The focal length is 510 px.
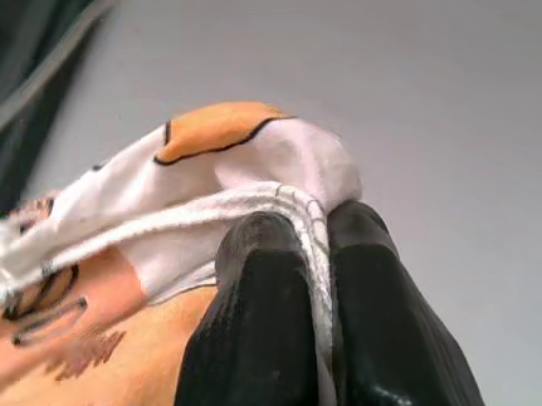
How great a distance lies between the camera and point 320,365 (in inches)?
2.63

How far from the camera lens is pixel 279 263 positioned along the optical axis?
0.071 metres

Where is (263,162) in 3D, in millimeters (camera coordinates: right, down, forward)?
(-1, -8, 100)

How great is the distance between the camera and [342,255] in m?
0.075

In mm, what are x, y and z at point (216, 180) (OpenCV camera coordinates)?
(-12, -5, 110)

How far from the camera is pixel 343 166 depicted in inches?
3.72

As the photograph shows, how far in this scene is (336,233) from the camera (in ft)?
0.268

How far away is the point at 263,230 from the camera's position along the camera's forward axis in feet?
0.257

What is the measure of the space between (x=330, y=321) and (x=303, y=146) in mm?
36

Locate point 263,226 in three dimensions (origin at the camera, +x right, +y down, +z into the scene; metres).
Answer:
(-0.001, 0.004, 0.079)

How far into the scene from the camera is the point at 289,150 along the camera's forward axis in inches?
3.83

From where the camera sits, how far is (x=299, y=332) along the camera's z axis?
0.204ft

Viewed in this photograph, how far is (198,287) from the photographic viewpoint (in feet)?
0.369
